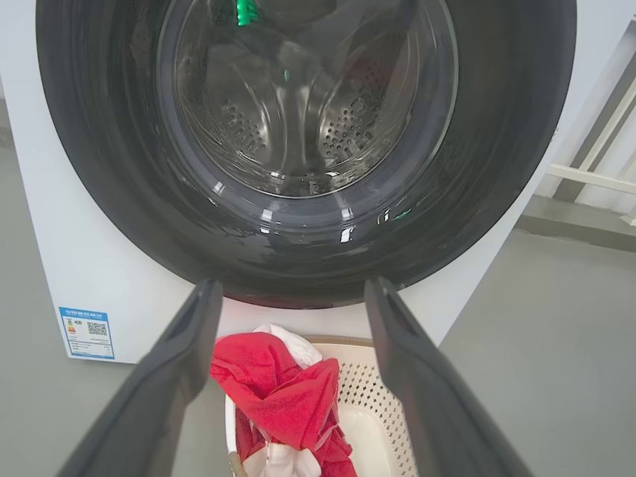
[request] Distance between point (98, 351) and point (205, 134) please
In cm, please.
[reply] 38.3cm
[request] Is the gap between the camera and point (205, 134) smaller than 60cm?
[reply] Yes
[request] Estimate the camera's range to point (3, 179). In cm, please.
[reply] 84.4cm
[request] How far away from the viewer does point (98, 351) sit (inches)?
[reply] 20.9in
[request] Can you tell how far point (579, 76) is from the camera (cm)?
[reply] 37.3cm
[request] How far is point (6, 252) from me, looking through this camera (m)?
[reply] 0.684m
